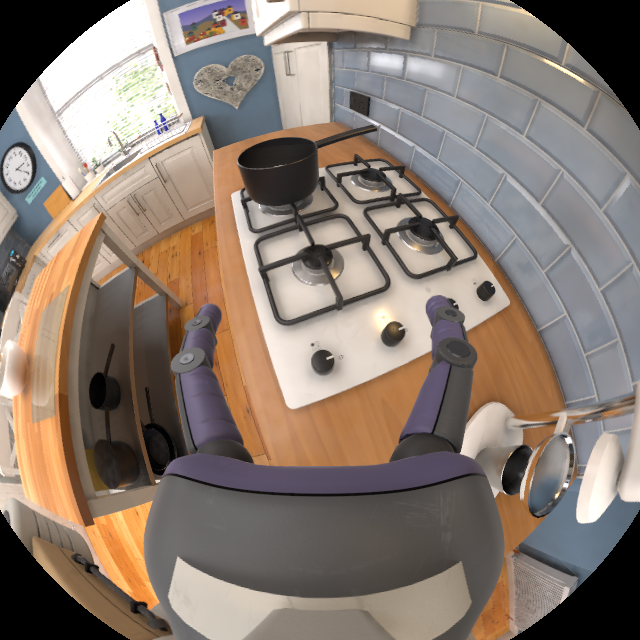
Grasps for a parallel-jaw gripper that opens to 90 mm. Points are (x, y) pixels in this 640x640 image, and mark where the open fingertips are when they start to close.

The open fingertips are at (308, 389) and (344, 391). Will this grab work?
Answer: No

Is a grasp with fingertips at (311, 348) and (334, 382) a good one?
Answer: Yes

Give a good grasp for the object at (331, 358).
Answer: [[305, 364], [340, 364]]

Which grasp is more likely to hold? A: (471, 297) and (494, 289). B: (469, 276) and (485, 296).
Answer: A

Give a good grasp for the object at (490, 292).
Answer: [[475, 283], [491, 303]]

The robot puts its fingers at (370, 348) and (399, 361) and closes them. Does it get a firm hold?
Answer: No

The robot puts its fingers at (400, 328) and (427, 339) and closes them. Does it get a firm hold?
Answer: No

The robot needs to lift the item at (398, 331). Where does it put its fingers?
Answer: [[378, 325], [404, 346]]

